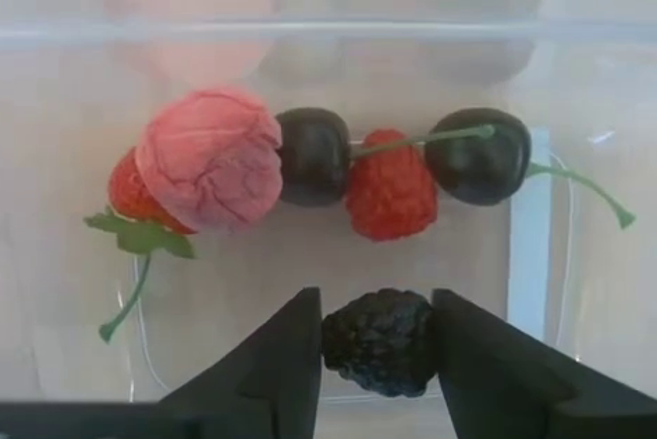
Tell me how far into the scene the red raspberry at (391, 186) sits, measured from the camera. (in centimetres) 10.5 centimetres
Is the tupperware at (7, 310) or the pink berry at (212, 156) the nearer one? the pink berry
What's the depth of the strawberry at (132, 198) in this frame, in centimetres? 9.9 centimetres
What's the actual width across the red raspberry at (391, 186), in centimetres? 2.2 centimetres
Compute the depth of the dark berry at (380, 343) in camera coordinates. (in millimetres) 97 millimetres
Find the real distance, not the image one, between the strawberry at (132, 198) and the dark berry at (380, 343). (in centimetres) 6.3 centimetres
